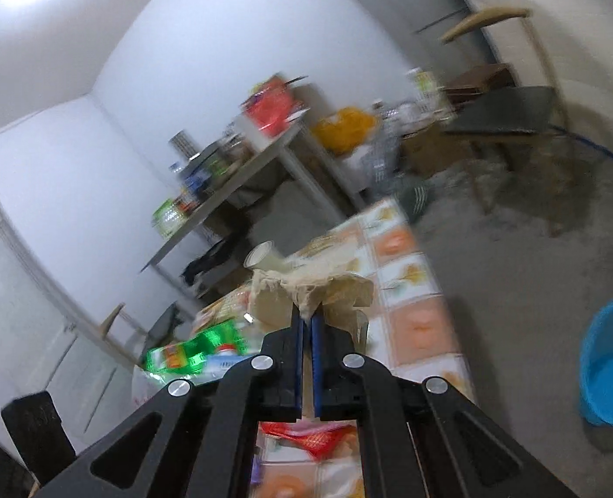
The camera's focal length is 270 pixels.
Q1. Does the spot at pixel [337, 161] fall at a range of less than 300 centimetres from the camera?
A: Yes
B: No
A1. A

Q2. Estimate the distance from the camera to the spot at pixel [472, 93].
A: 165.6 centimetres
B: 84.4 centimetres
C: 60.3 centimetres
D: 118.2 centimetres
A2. B

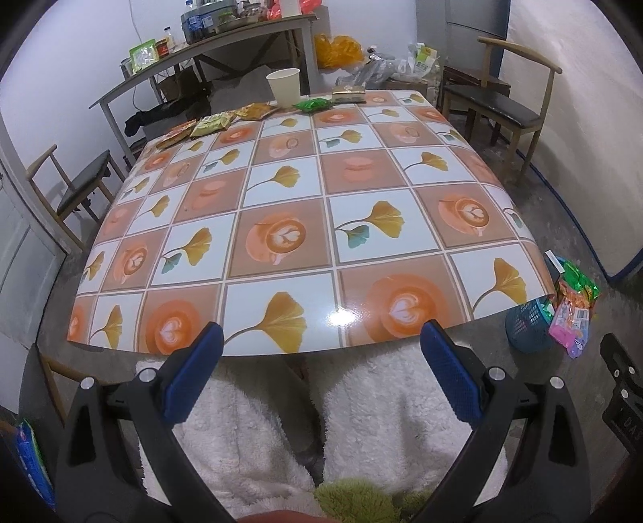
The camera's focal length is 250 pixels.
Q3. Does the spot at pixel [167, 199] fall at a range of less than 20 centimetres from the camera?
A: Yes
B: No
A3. B

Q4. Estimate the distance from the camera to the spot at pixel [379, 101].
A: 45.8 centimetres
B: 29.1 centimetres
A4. A

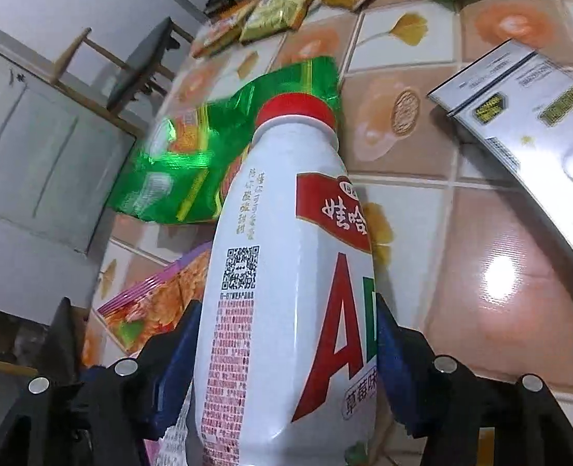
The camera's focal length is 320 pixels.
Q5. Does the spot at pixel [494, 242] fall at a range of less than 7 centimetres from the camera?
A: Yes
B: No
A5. B

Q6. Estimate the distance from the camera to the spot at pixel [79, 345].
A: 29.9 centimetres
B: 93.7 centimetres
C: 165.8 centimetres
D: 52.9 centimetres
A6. D

